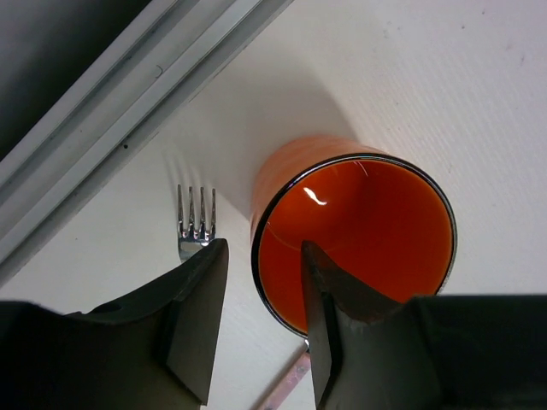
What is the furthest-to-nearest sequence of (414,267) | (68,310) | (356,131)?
(68,310) → (356,131) → (414,267)

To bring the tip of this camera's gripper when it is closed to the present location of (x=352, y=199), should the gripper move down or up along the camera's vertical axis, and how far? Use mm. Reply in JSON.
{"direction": "up", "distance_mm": 22}

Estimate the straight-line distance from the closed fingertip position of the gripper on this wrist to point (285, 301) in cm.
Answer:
3.0

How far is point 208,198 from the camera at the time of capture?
0.700ft

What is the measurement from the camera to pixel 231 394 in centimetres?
26.6

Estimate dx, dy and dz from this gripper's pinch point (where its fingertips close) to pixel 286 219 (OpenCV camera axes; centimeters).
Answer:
(1.3, -1.0, 6.2)

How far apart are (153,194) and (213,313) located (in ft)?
0.387

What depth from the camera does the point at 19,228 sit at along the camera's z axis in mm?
211

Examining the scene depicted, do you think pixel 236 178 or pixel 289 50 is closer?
pixel 289 50

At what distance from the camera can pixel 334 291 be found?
0.086 meters

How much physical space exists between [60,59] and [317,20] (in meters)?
0.155

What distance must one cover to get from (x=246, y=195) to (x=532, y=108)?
195 mm

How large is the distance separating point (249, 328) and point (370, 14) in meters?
0.221

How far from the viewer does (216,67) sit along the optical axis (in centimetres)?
19.1

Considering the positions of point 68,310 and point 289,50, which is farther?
point 68,310

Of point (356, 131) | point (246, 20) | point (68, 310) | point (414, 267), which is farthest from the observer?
point (68, 310)

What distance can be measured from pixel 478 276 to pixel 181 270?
0.787 feet

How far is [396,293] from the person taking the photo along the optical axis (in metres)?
0.161

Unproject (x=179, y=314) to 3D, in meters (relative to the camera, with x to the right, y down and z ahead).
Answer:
(-0.022, 0.024, 0.076)

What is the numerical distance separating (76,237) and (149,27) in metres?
0.136

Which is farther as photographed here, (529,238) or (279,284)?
(529,238)

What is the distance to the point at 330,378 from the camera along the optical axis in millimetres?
69

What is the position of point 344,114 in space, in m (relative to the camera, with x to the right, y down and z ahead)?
(0.042, -0.059, 0.205)

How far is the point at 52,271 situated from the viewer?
21.9 cm

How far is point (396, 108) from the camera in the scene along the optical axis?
20.7cm

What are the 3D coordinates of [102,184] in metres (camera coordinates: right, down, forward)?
(-0.107, -0.015, 0.205)

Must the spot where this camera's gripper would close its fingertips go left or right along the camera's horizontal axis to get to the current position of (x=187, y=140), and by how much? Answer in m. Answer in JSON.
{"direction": "left", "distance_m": 0.047}
